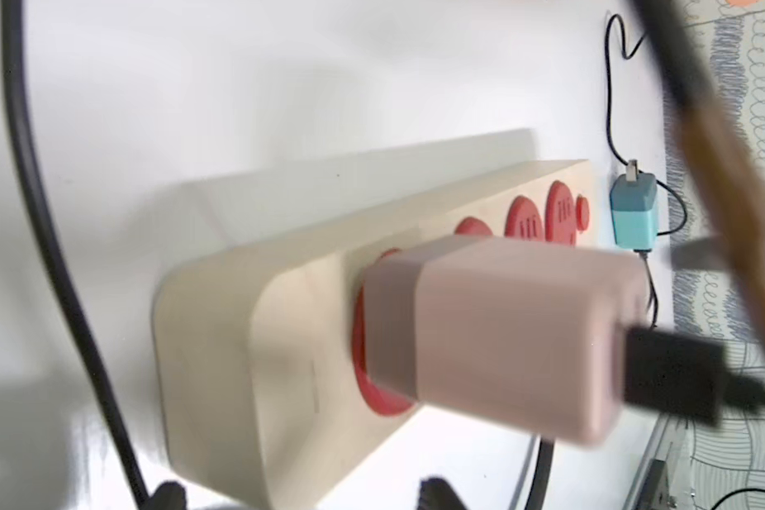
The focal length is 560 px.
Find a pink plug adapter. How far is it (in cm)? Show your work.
Position in the image: (497, 323)
Edges: (364, 316), (623, 351)
Size in the image = sqrt((623 - 364)**2 + (351 - 316)**2) = 261 px
Actual size ~ 4.4 cm
Distance from the camera = focal length * actual size / size in the image = 560 * 4.4 / 261 = 9.4 cm
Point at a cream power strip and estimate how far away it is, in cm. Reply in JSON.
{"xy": [277, 417], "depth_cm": 9.8}
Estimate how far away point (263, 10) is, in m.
0.134
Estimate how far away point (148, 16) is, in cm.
10.9
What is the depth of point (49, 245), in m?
0.095
